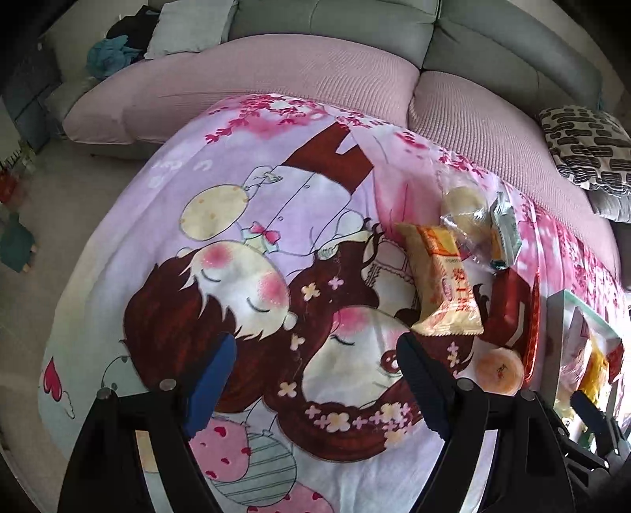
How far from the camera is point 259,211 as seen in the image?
20.0 cm

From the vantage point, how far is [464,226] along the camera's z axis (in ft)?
0.610

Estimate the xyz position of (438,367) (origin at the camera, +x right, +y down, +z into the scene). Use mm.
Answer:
(48, 37, 79)

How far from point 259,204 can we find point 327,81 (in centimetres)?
34.0

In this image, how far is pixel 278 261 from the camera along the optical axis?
189mm

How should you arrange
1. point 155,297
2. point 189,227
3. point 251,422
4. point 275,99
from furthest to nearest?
point 275,99, point 189,227, point 155,297, point 251,422

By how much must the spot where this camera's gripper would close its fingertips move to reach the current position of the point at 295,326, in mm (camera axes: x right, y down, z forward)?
(-14, 6, 46)

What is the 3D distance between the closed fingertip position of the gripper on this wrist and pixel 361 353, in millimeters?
60

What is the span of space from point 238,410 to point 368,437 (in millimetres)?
97

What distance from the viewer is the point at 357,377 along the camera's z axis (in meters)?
0.164

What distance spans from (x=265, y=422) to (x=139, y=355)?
11.3 centimetres

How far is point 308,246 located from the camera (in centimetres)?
19.5

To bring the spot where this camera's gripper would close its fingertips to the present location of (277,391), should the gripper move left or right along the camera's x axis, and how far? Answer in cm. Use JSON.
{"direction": "left", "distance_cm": 2.6}

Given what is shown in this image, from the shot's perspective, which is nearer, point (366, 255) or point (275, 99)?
point (366, 255)

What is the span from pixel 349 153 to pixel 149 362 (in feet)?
0.912

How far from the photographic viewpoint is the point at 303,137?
0.817ft

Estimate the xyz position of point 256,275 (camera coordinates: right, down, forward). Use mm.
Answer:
(-45, 3, 184)

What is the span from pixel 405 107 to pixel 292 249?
0.407 meters

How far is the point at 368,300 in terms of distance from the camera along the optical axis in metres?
0.186

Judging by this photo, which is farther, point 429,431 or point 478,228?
point 478,228

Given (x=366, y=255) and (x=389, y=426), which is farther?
(x=366, y=255)

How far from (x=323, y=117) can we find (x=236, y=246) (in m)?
0.218

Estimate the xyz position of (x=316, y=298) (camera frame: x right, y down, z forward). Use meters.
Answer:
(0.002, 0.021, 0.184)

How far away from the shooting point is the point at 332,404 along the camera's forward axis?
0.510ft

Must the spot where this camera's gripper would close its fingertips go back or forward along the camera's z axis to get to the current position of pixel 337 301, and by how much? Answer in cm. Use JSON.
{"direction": "forward", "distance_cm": 5.4}

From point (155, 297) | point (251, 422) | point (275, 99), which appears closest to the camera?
point (251, 422)

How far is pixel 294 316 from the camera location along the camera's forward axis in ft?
0.587
